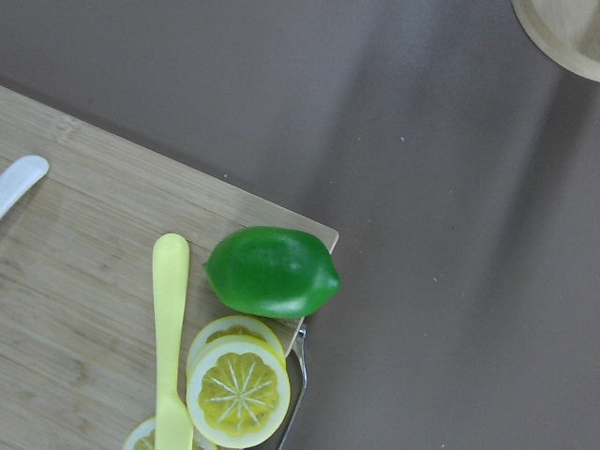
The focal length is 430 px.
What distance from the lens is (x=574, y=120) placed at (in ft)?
0.904

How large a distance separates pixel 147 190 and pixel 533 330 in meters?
0.255

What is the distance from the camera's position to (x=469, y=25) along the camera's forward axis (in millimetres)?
283

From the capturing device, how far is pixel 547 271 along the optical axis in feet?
0.886

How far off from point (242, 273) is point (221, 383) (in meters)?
0.071

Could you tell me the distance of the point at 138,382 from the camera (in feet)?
0.857

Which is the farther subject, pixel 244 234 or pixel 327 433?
pixel 327 433

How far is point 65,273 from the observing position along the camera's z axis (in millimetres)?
269

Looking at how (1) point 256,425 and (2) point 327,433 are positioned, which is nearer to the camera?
(1) point 256,425

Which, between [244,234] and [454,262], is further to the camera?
[454,262]

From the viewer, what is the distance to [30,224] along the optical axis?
0.272m

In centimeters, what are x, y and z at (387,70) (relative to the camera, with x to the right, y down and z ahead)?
(5.7, -10.0, 28.4)

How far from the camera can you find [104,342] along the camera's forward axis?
26.4cm

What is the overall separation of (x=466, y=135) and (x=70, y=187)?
0.831 feet

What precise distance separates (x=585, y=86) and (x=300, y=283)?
225 mm

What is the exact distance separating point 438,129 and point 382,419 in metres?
0.186

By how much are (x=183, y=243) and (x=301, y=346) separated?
0.314 ft

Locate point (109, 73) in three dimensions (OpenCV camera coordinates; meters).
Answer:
(-0.130, -0.102, 0.294)

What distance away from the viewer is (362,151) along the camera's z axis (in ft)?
0.922

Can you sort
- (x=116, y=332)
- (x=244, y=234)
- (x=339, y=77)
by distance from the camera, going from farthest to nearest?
(x=339, y=77) > (x=116, y=332) > (x=244, y=234)

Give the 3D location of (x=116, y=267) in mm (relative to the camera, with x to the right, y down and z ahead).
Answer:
(-114, 27, 267)

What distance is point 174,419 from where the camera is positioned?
248mm

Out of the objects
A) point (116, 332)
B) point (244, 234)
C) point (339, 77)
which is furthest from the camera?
point (339, 77)
